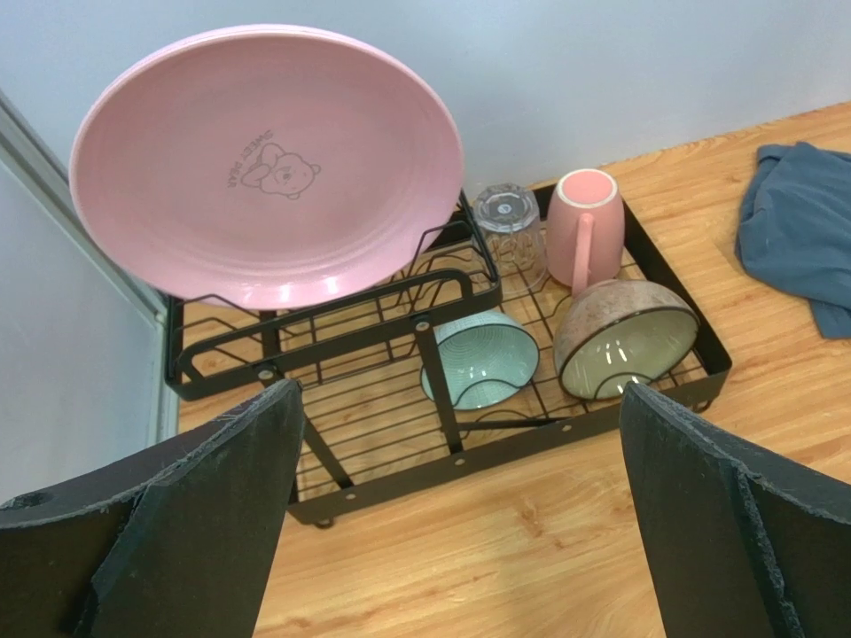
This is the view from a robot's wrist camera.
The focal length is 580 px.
the pink plate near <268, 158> vs the dish rack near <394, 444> closer to fingers: the pink plate
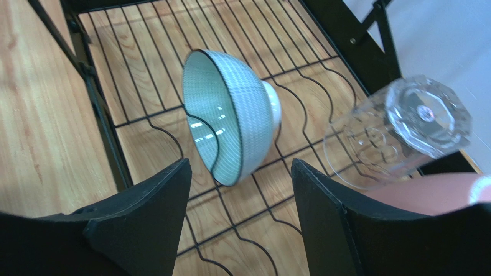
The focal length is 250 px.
the dish rack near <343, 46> vs the bowl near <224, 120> closer to fingers: the bowl
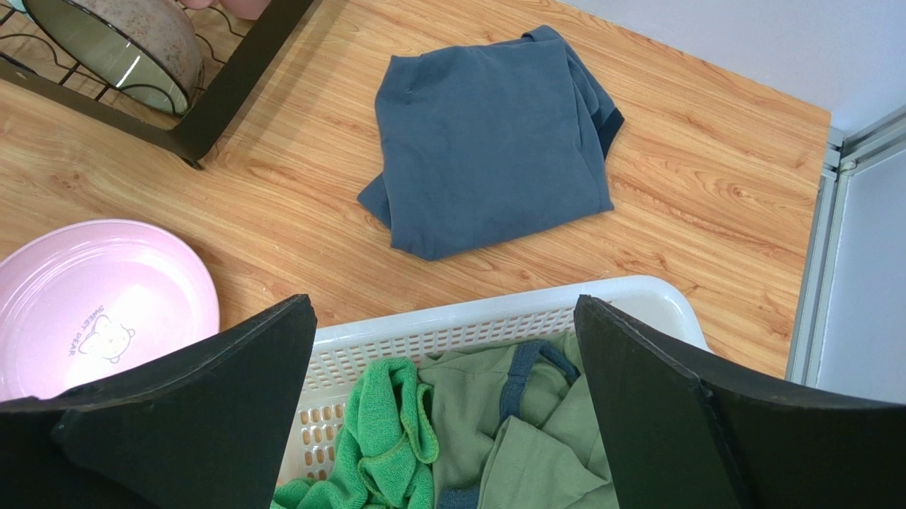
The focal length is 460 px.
the white basket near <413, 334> vs the blue garment near <501, 119> closer to fingers: the white basket
